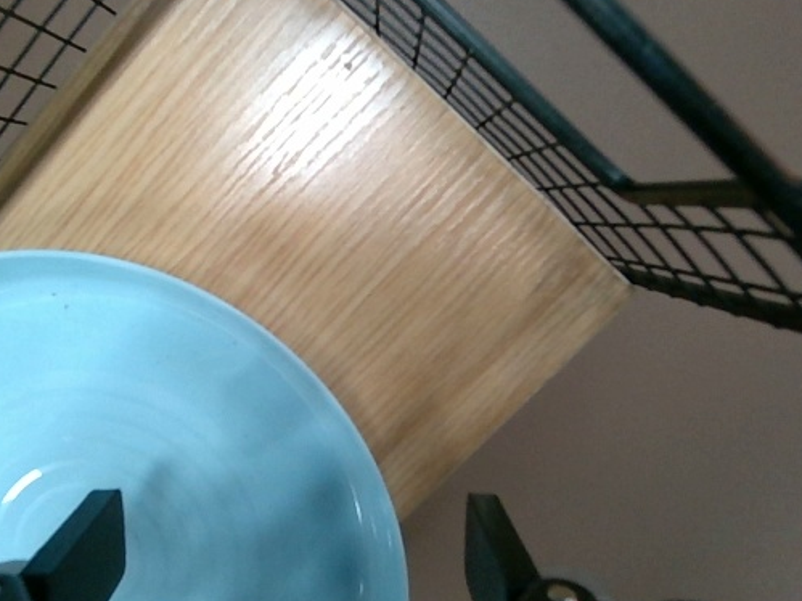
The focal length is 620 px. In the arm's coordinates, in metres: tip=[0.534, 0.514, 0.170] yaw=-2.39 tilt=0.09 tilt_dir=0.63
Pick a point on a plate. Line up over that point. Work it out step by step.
Plate: at (4, 384)
Spot straight below the gripper: (306, 494)
Error right in the picture ≈ -0.087 m
Error up in the picture ≈ 0.031 m
Picture right, in the arm's axes = (cos(yaw), sin(yaw)) = (cos(-2.39), sin(-2.39)) = (-0.731, -0.683)
Picture up, in the arm's axes = (-sin(yaw), cos(yaw)) = (0.683, -0.731)
Move = error right · picture right + error up · picture up = -0.087 · (-0.731, -0.683) + 0.031 · (0.683, -0.731) = (0.085, 0.037) m
Goal = tip + move = (0.534, 0.514) + (0.085, 0.037) = (0.619, 0.551) m
Length of the move = √(0.085² + 0.037²) = 0.093 m
Lined up before moving (within 0.02 m)? 0.093 ≥ 0.02, so no
